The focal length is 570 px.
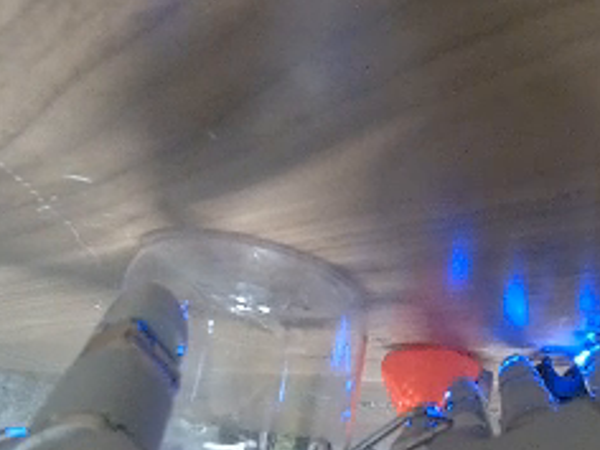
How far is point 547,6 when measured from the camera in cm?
5.6

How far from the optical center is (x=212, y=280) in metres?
0.126

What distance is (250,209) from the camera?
117mm

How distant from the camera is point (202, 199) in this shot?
0.119 meters
